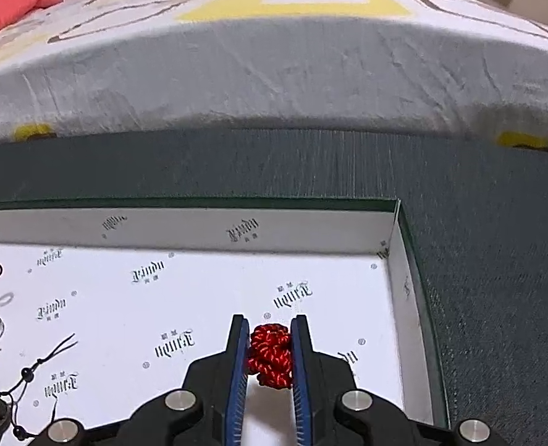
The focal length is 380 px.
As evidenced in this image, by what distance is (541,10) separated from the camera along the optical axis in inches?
51.08

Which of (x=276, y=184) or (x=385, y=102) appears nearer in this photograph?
(x=276, y=184)

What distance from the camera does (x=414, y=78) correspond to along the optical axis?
32.5cm

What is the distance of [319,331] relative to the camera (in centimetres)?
16.3

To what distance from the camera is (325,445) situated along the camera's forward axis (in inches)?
2.63

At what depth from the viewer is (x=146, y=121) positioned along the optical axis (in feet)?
1.25

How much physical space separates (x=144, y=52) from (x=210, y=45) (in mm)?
75

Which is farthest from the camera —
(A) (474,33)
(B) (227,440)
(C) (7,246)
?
(A) (474,33)

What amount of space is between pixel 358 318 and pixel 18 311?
0.599 ft

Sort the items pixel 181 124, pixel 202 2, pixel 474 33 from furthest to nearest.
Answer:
pixel 202 2, pixel 181 124, pixel 474 33

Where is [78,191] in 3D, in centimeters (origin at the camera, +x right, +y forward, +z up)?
(-16.5, 29.3, 2.8)

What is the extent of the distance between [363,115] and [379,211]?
0.20 metres

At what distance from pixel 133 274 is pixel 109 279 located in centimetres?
1.4

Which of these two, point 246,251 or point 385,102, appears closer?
point 246,251

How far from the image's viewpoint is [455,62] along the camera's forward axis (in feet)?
1.01

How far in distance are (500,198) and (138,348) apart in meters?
0.26

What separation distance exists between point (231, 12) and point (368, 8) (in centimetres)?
14.4

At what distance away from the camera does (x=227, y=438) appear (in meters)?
0.07

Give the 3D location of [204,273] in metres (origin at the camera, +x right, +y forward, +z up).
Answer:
(-0.035, 0.192, -0.026)

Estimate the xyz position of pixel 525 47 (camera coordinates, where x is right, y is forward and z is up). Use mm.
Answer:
(248, 286, 175)

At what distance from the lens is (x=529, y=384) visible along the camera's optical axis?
5.40 inches

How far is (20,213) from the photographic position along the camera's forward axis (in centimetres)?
20.1

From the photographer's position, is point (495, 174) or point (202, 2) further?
point (202, 2)
